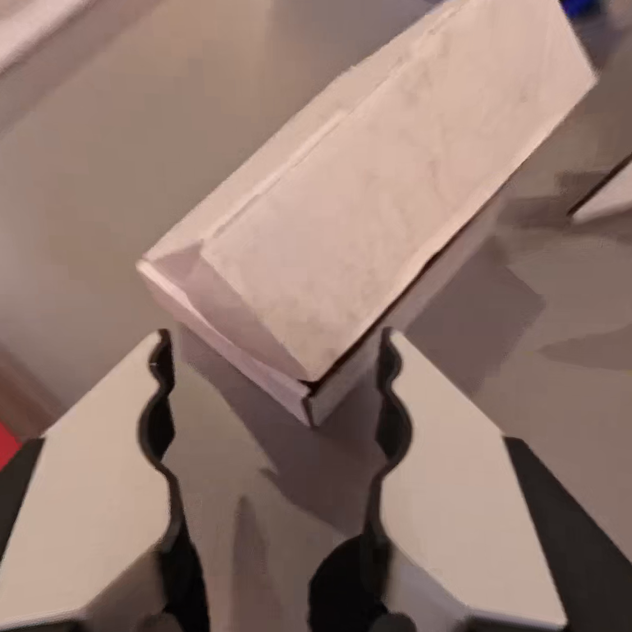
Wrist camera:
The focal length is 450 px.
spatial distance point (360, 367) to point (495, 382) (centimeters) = 6.7
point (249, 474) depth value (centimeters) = 21.3
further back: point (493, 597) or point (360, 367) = point (360, 367)
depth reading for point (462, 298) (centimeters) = 25.2
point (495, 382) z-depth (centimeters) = 22.8
